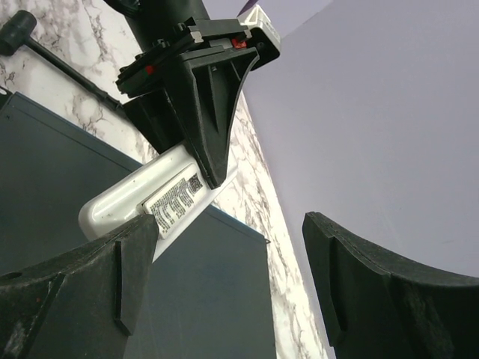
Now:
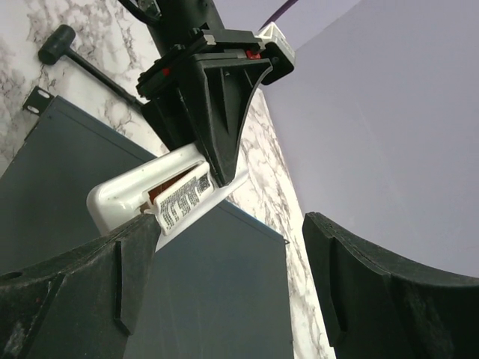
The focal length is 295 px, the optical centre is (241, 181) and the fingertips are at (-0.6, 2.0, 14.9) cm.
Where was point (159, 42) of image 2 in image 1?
[138, 35]
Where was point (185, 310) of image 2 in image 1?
[165, 321]
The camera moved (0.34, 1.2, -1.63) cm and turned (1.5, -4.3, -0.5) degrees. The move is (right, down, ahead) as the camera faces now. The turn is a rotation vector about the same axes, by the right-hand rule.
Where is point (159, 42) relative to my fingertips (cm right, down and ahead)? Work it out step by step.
Match in image 1: (138, 35)
Lens distortion: small
Without the rotation = (138, 35) rotated by (-1.5, 4.3, 0.5) degrees = (165, 47)
Disparity in x = 165 - 159 = 6 px, too small to triangulate
Depth by eye ≈ 22.5 cm
Right of the camera ≈ -6.4 cm
Down from the camera ≈ -10.7 cm
From the fingertips = (right, down, depth) - fingertips = (-6.4, -10.7, 22.5) - (-0.6, 2.0, 14.9) = (-5.8, -12.7, 7.6) cm
Would the fingertips close on that exact spot? no
